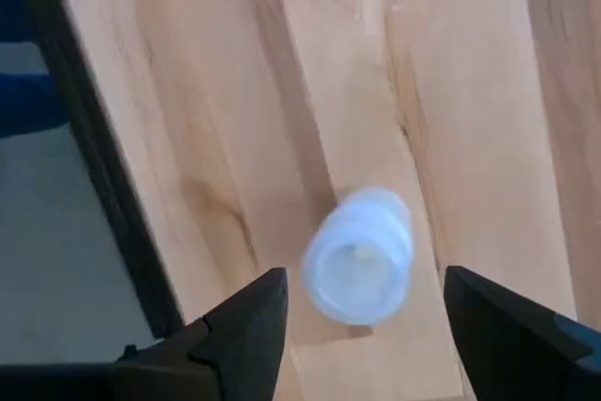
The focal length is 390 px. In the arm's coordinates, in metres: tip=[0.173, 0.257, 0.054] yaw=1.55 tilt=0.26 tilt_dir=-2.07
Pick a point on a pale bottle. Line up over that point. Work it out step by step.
Pale bottle: pixel (357, 254)
Where the gripper would land: (384, 256)
Error right in the picture: about -0.009 m
Error up in the picture: about 0.001 m
Picture right, in the arm's axes = (cos(yaw), sin(yaw)) = (cos(1.55), sin(1.55)) = (0.021, 1.000)
Picture up, in the arm's axes = (-sin(yaw), cos(yaw)) = (-1.000, 0.021)
Move = error right * picture right + error up * picture up = -0.009 * (0.021, 1.000) + 0.001 * (-1.000, 0.021) = (-0.001, -0.009) m
Goal = tip + move = (0.173, 0.257) + (-0.001, -0.009) = (0.172, 0.248) m
Length of the move = sqrt((-0.001)^2 + (-0.009)^2) = 0.009 m
Lined up before the move (within 0.02 m)? 0.009 < 0.02, so yes
